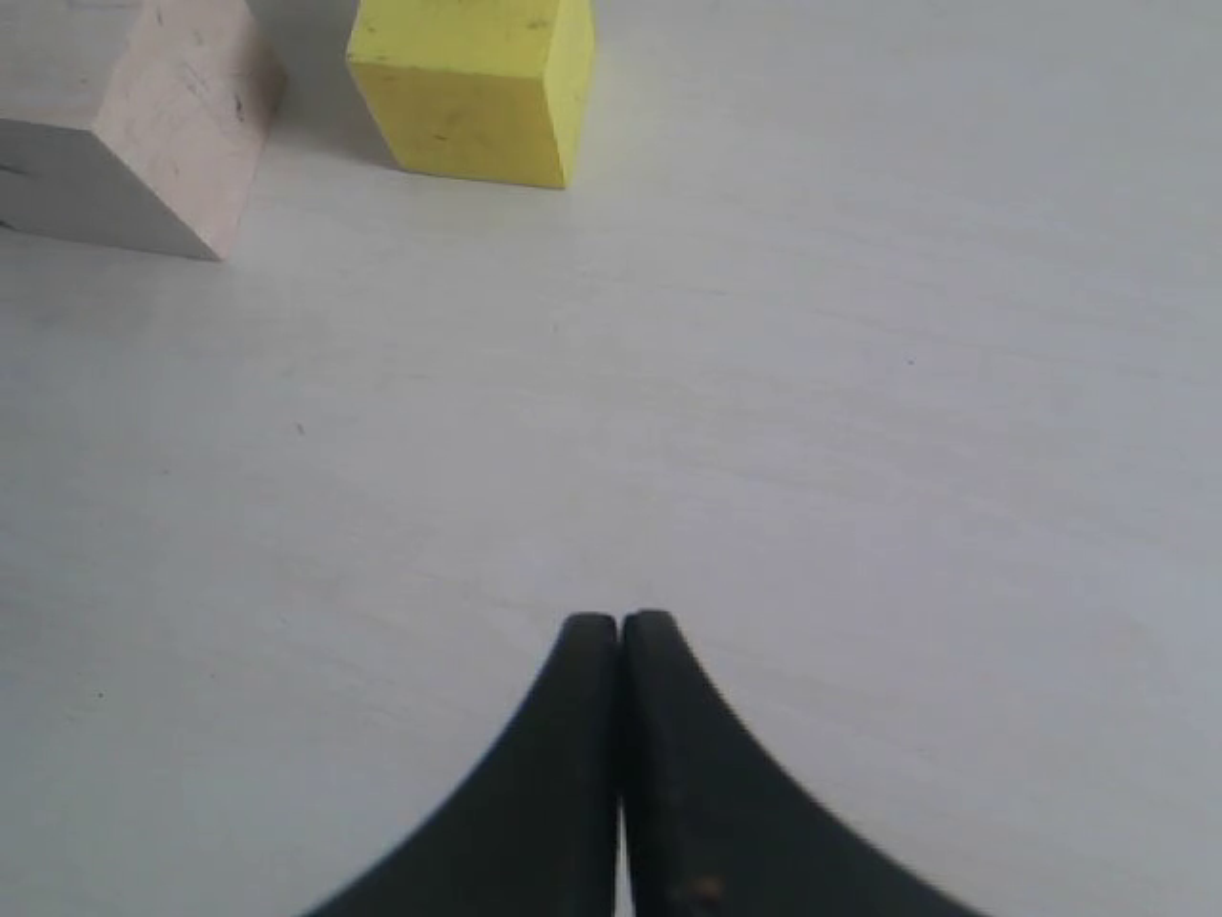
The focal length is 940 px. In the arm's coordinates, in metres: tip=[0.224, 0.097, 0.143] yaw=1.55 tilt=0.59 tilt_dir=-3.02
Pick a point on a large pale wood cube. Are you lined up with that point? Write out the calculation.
Large pale wood cube: at (138, 104)
Where the gripper would land: (651, 662)
Gap right in the image ≈ -0.145 m
Gap up in the image ≈ 0.152 m
Image right, in the arm's axes = (cos(yaw), sin(yaw)) = (cos(1.55), sin(1.55)) = (0.021, 1.000)
Image up, in the arm's axes = (-sin(yaw), cos(yaw)) = (-1.000, 0.021)
Move = gap right × image right + gap up × image up = -0.145 × (0.021, 1.000) + 0.152 × (-1.000, 0.021) = (-0.155, -0.142) m
New position = tip + move = (0.224, 0.097) + (-0.155, -0.142) = (0.069, -0.045) m
Distance to move = √((-0.155)² + (-0.142)²) = 0.210 m
Lined up (within 0.02 m)? 0.210 ≥ 0.02, so no
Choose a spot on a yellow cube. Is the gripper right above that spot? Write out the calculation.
Yellow cube: at (472, 85)
Where the gripper would land: (651, 662)
Gap right in the image ≈ -0.053 m
Gap up in the image ≈ 0.165 m
Image right, in the arm's axes = (cos(yaw), sin(yaw)) = (cos(1.55), sin(1.55)) = (0.021, 1.000)
Image up, in the arm's axes = (-sin(yaw), cos(yaw)) = (-1.000, 0.021)
Move = gap right × image right + gap up × image up = -0.053 × (0.021, 1.000) + 0.165 × (-1.000, 0.021) = (-0.166, -0.050) m
New position = tip + move = (0.224, 0.097) + (-0.166, -0.050) = (0.058, 0.047) m
Distance to move = √((-0.166)² + (-0.050)²) = 0.173 m
Lined up (within 0.02 m)? 0.173 ≥ 0.02, so no
